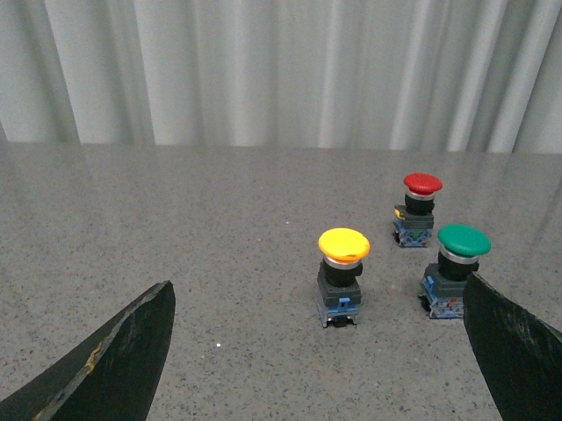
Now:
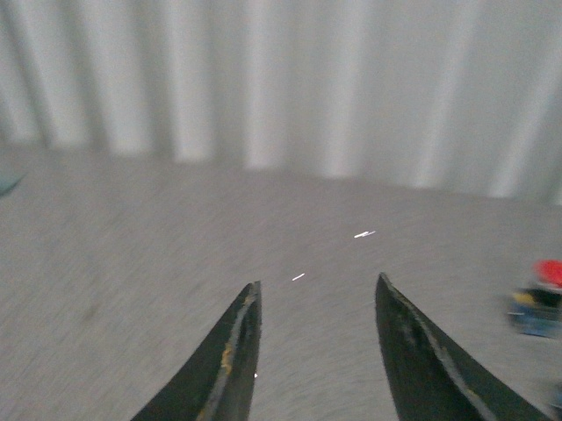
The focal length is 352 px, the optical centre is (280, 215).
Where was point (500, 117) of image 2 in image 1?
[415, 86]
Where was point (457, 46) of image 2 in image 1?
[367, 21]
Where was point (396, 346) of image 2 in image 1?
on the gripper
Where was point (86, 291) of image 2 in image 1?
[2, 254]
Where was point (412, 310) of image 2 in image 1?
on the gripper
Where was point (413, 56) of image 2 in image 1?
[329, 32]
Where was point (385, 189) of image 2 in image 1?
[316, 160]
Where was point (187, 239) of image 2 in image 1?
[115, 207]
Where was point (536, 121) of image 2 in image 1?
[447, 89]
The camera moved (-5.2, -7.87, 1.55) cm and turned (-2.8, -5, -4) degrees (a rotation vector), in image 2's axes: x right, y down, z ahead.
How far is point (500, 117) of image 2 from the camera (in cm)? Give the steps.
In image 1: (415, 86)
Lens distortion: small
With the camera's turn undone = (415, 86) rotated by (2.8, 5, 4) degrees = (465, 72)
Shift in y = 72 - 117 = -45 px
Pixels from centre = 72 - 215 = -143 px
Depth = (focal length · move down - pixels from centre · move ahead) / shift = (352 · (-7.87) - (-143) · 1.55) / (-45) = (-2770.24 - (-221.65)) / (-45) = -2548.59 / (-45) = 56.6 cm
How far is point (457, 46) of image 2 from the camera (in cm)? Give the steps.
In image 1: (367, 21)
Lens distortion: small
With the camera's turn undone = (367, 21) rotated by (2.8, 5, 4) degrees = (418, 0)
Shift in y = 0 - 46 = -46 px
Pixels from centre = 0 - 215 = -215 px
Depth = (focal length · move down - pixels from centre · move ahead) / shift = (352 · (-7.87) - (-215) · 1.55) / (-46) = (-2770.24 - (-333.25)) / (-46) = -2436.99 / (-46) = 53.0 cm
